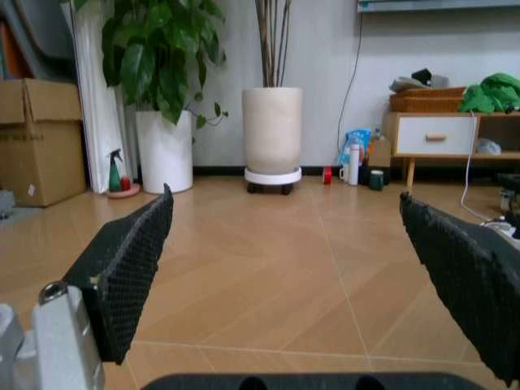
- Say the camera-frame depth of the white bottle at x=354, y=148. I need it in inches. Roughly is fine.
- 73in.
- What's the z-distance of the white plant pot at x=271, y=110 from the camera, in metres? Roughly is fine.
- 1.60m.
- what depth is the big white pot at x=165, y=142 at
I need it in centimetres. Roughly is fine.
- 172cm.
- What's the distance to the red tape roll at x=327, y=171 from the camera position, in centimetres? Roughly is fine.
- 194cm.
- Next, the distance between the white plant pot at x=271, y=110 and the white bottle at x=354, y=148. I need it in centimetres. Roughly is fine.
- 67cm.
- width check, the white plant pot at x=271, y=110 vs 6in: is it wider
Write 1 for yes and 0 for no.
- 1
